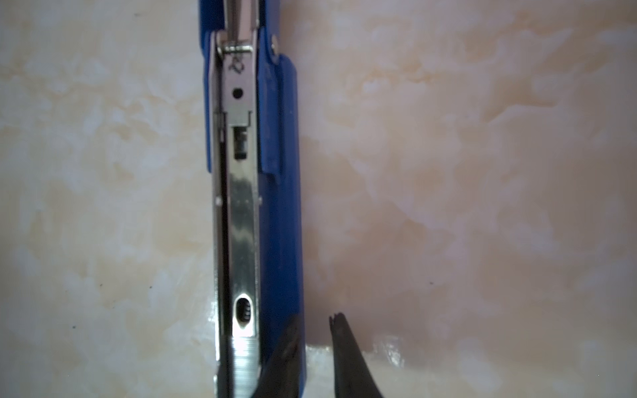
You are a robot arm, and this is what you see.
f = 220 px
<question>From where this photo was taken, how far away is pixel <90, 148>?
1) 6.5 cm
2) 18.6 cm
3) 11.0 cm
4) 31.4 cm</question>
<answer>3</answer>
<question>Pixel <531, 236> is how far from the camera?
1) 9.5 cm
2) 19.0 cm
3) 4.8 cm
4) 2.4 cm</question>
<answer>1</answer>
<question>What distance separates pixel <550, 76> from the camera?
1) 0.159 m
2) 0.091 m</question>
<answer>2</answer>
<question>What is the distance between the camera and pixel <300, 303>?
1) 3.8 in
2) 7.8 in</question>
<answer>1</answer>
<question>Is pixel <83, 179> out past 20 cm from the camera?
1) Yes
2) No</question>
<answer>2</answer>
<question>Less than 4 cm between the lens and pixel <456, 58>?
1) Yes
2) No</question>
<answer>2</answer>
